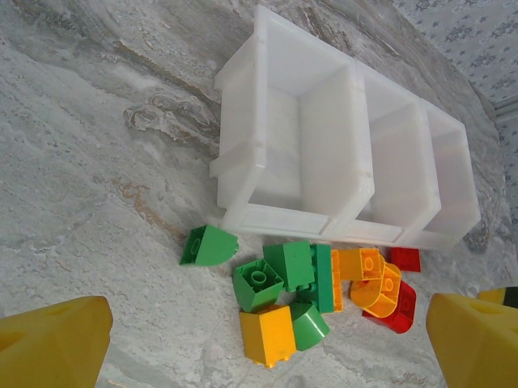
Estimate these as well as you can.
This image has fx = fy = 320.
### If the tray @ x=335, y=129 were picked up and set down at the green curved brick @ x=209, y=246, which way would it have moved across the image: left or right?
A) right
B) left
B)

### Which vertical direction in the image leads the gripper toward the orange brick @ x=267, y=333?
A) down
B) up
A)

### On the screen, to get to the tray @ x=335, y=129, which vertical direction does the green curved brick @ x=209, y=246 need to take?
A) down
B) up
B)

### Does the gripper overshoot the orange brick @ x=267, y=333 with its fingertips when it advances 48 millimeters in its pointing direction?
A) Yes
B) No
B)

